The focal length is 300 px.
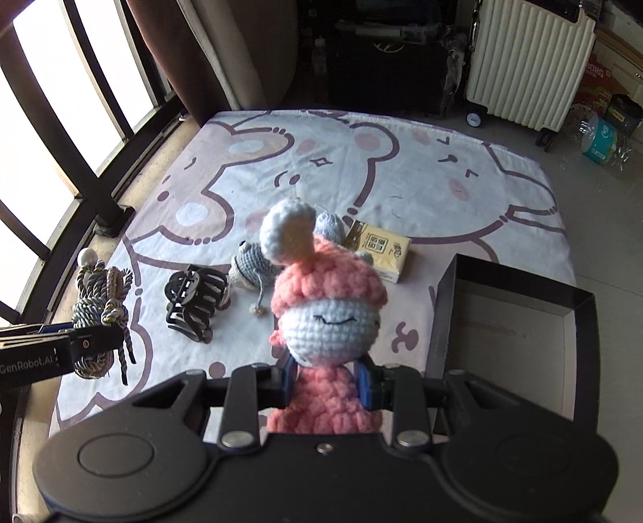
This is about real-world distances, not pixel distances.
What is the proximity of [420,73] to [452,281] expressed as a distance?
706mm

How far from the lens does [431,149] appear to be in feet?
1.52

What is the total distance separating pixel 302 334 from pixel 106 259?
0.56 metres

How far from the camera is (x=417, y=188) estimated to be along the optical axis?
42.0cm

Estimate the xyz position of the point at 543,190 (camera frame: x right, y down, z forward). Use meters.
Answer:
(0.388, -0.159, 0.419)

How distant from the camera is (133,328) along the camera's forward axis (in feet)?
1.11

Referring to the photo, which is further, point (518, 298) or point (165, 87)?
point (165, 87)

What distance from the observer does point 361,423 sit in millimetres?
103

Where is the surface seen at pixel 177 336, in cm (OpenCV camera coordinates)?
(-18.4, 7.1, 32.9)

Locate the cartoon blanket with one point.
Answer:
(442, 193)

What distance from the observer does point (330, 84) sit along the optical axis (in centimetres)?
74.9

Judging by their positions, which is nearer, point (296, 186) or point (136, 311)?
point (136, 311)

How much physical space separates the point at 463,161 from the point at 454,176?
0.05 meters

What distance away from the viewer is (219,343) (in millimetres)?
322

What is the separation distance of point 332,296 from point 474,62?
0.91 meters

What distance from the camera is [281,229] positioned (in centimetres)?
9.7

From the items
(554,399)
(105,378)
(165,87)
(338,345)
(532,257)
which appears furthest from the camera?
(165,87)

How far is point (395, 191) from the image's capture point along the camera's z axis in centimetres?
41.7
